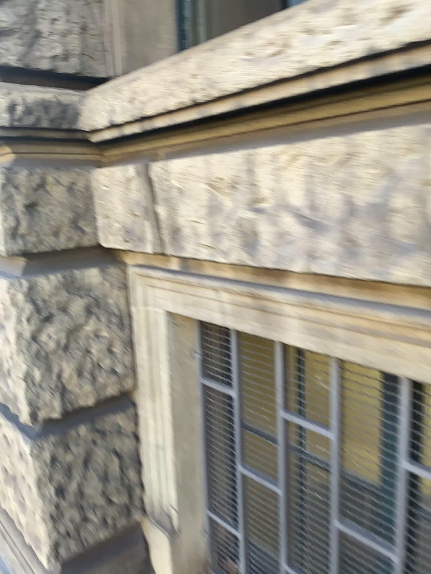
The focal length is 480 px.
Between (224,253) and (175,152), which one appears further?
(175,152)

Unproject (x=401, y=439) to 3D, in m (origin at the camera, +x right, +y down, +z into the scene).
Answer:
(0.40, 0.34, 1.03)

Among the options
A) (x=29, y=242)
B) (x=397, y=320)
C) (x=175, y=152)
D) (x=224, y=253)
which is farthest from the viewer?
(x=29, y=242)

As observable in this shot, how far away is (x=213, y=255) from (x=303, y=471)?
0.67m

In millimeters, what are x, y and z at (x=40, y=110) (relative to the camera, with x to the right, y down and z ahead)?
(-485, -477, 1331)

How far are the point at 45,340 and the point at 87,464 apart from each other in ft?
1.58

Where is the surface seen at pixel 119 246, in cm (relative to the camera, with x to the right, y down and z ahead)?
(-29, -10, 147)

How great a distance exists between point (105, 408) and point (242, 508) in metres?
0.56

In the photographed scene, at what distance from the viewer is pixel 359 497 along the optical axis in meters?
1.20

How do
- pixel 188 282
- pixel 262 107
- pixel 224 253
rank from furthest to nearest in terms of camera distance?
pixel 188 282 → pixel 224 253 → pixel 262 107

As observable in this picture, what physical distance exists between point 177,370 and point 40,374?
421mm

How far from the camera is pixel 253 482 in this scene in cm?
146

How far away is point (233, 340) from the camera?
1.38 metres

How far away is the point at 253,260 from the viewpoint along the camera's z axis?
101 cm

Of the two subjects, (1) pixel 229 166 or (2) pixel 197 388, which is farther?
(2) pixel 197 388

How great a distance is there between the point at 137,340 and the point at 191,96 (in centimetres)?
81

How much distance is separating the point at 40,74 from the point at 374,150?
1050 millimetres

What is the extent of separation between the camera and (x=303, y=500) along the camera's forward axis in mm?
1331

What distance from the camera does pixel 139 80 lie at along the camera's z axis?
3.89 feet

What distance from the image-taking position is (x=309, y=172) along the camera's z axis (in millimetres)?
894

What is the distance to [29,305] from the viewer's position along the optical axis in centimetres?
140

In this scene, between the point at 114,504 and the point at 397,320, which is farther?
the point at 114,504

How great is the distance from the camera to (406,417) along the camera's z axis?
1037mm
